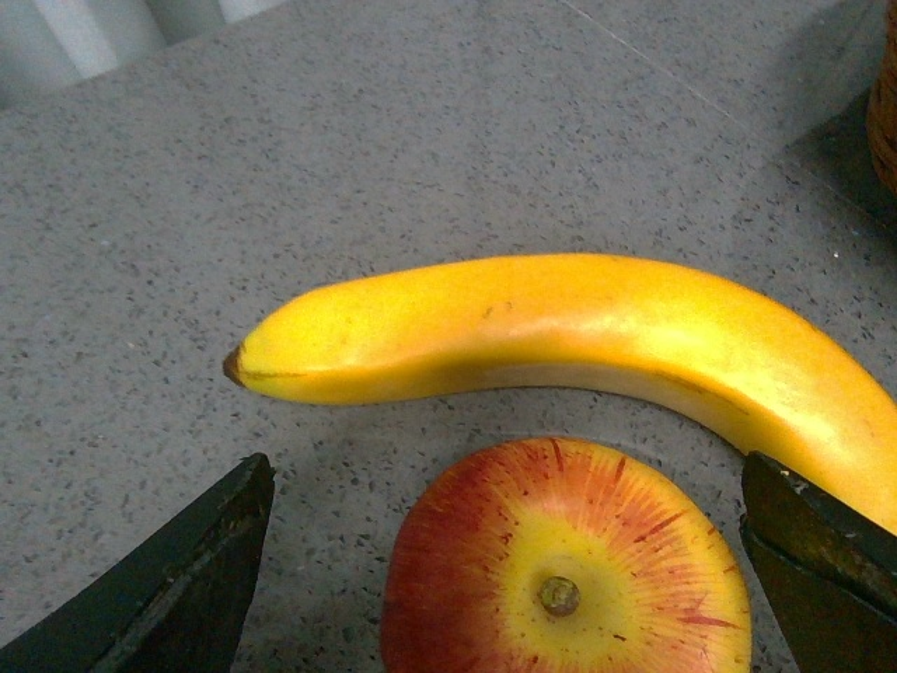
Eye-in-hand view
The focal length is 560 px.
Could you tell me how far to the left or right the apple is from the fingers?
Answer:
12 millimeters right
vertical offset of the apple from the tool axis in the gripper frame?
Answer:
12 millimeters down
